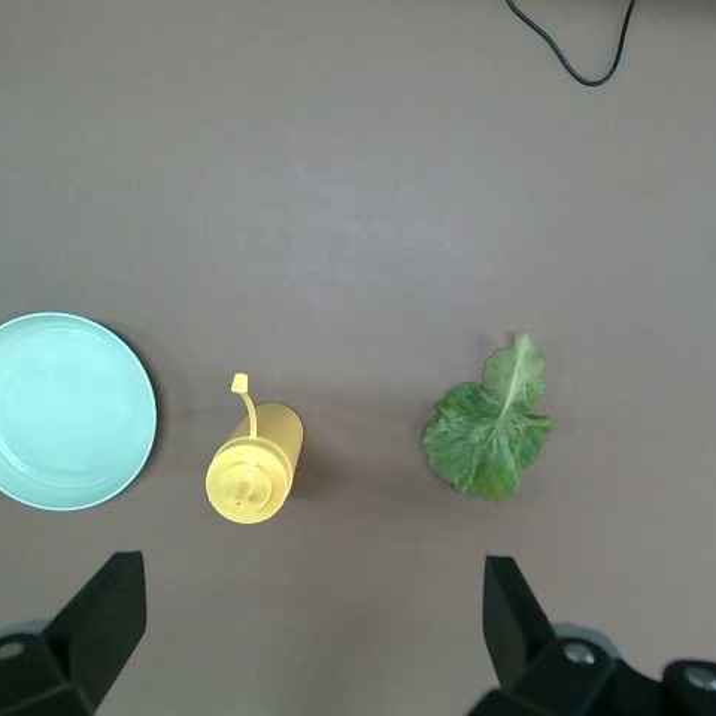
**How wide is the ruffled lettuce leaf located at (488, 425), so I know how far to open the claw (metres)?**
Roughly 0.106m.

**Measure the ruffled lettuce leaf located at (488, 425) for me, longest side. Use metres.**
Approximately 0.163m.

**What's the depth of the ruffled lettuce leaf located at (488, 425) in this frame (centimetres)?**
Maybe 57.2cm.

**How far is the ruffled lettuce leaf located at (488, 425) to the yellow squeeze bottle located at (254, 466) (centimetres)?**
Somewhere around 25.6cm.

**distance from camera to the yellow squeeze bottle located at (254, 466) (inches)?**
16.4in or so.

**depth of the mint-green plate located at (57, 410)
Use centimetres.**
The camera is 58.1cm from the mint-green plate located at (57, 410).

